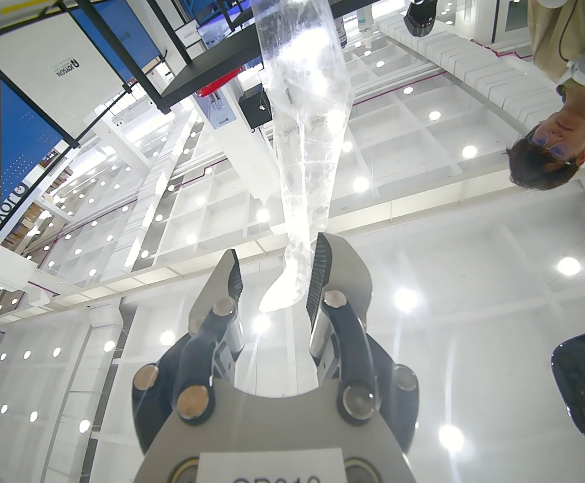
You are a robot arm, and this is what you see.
The surface at (422, 317) is how far from the surface at (446, 315)?
Answer: 0.28 meters
Camera distance of the surface at (485, 225)?
Answer: 3.00 meters or so.
How much larger is the depth of the surface at (409, 106) than that of the surface at (503, 244)?
Answer: Around 1.21 meters, I think.
What depth does the camera see the surface at (452, 266) at?
Answer: Its depth is about 2.91 meters.
Estimate the real-world distance between the surface at (503, 244) and the surface at (409, 106).
Answer: It's about 2.97 meters.
Can you tell how far the surface at (446, 315) is from the camera?
Answer: The surface at (446, 315) sits about 2.67 meters away.
Give the depth of the surface at (422, 317) relative to the camera.
Answer: Estimated at 2.73 meters.
Estimate the distance between the camera and the surface at (330, 453).
Answer: Roughly 0.05 meters.
